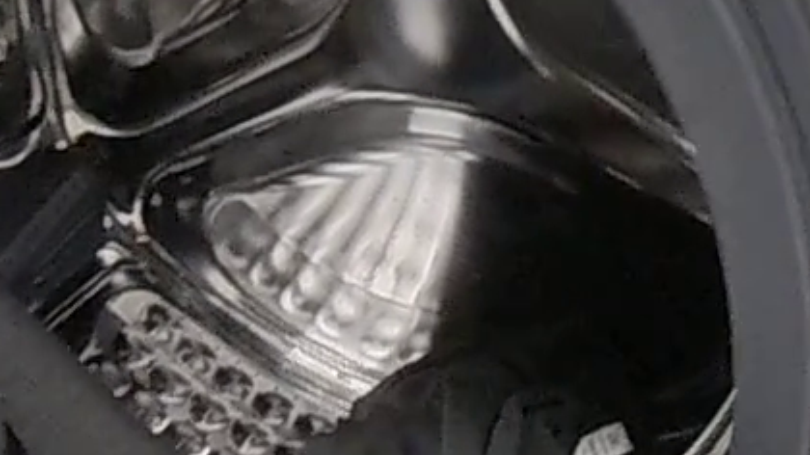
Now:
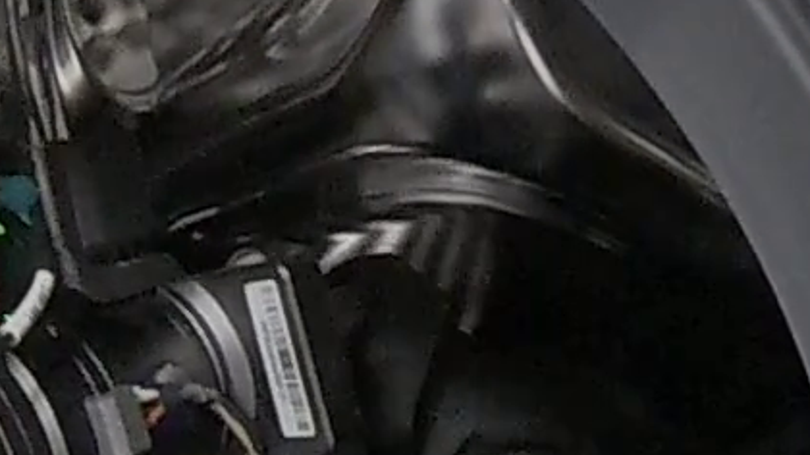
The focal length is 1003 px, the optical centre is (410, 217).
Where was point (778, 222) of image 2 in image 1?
[670, 47]
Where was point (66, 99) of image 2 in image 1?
[66, 54]
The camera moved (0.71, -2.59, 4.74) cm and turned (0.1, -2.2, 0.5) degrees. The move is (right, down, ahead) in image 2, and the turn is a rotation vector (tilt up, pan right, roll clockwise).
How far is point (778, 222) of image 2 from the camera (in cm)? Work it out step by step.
In image 1: (670, 47)
Lens distortion: too large to triangulate
Depth ≈ 9.7 cm
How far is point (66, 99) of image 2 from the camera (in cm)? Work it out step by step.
In image 1: (66, 54)
Lens distortion: too large to triangulate
Depth ≈ 50.9 cm
